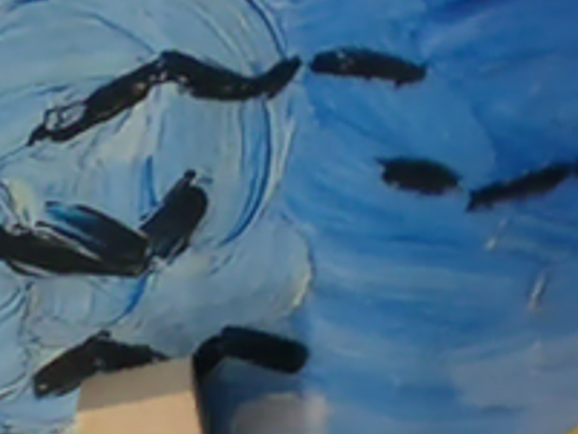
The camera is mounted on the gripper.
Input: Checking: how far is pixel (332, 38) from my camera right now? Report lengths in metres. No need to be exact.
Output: Somewhere near 0.33 m.
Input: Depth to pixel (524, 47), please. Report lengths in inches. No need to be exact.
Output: I'd say 13 in.
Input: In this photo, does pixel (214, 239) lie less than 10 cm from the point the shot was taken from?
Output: No
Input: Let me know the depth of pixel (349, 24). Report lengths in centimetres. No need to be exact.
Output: Around 33 cm.
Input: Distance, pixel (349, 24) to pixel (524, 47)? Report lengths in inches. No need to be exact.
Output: Just about 2 in.
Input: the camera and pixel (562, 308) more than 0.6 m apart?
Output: No
